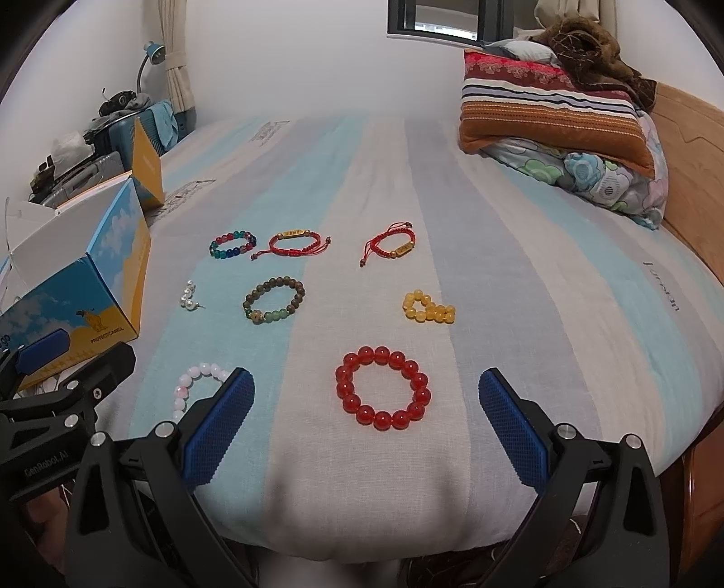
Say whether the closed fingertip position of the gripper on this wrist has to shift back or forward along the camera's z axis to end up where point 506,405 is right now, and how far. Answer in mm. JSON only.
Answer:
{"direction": "back", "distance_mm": 46}

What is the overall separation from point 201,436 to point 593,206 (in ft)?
3.034

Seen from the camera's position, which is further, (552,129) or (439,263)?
(552,129)

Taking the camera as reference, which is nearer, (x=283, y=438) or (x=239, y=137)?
(x=283, y=438)

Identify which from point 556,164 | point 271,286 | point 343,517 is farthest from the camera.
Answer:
point 556,164

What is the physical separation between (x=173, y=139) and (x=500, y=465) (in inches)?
59.94

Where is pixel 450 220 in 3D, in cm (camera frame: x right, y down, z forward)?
(12.8, -11.6, 41.3)

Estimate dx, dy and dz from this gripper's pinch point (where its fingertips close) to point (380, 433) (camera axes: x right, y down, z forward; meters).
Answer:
(0.007, 0.065, 0.057)

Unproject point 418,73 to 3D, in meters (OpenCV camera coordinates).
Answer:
(0.215, -0.952, 0.910)

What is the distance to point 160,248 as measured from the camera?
0.344 m

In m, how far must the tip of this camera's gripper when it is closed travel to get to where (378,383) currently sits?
0.095

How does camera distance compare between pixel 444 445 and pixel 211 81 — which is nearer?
pixel 444 445

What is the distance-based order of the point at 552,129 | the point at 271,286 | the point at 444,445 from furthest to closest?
the point at 552,129, the point at 271,286, the point at 444,445

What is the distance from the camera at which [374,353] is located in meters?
0.230

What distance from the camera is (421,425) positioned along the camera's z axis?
0.624 ft

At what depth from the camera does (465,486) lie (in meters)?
0.154

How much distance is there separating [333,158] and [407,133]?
38.0 cm

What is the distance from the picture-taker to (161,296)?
0.272 m

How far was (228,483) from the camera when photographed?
14.7cm

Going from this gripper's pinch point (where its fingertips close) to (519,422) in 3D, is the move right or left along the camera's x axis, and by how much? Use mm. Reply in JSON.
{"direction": "right", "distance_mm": 47}

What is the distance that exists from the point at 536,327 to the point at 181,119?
5.165 feet

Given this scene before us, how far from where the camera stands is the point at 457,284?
0.996 feet

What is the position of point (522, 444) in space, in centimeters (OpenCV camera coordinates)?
(4.8, 4.7, 6.8)

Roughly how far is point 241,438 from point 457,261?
11.83 inches

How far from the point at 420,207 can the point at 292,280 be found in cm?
26.7

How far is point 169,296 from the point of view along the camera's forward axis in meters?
0.273

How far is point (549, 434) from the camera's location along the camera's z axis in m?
0.063
